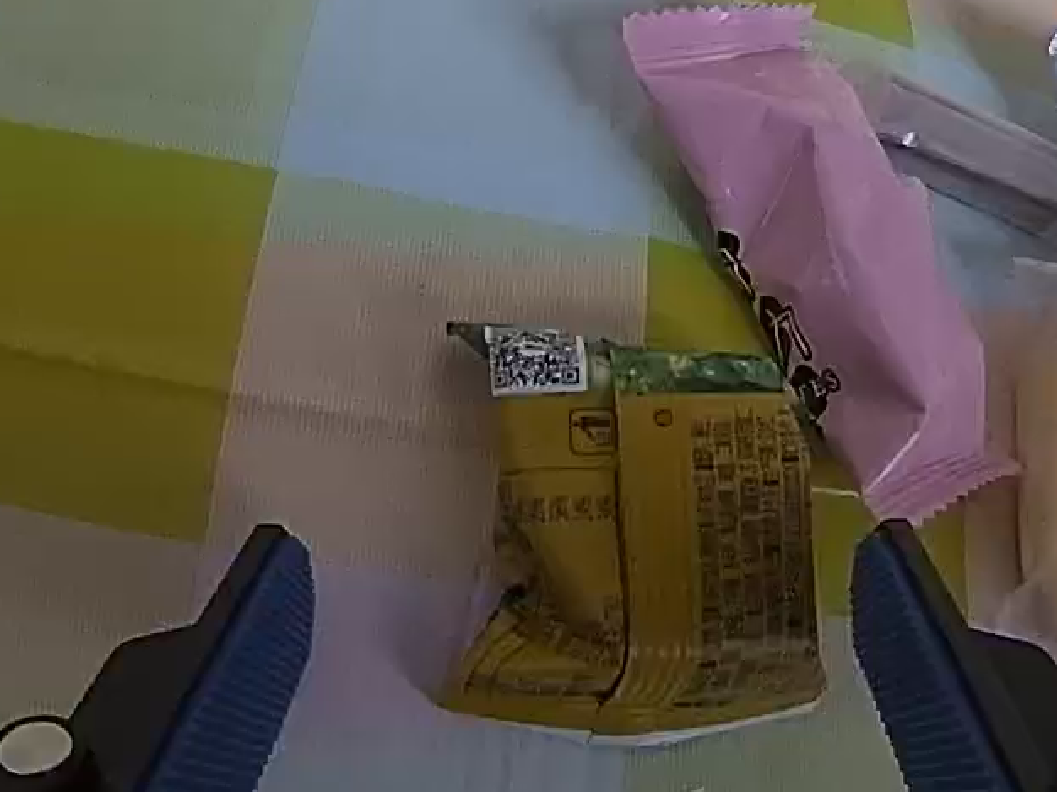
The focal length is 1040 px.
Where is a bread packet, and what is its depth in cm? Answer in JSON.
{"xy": [831, 247], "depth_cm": 14.7}
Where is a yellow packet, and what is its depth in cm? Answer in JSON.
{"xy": [652, 559], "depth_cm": 11.9}
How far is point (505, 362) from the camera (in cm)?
12.8
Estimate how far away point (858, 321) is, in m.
0.146
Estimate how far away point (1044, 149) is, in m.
0.181
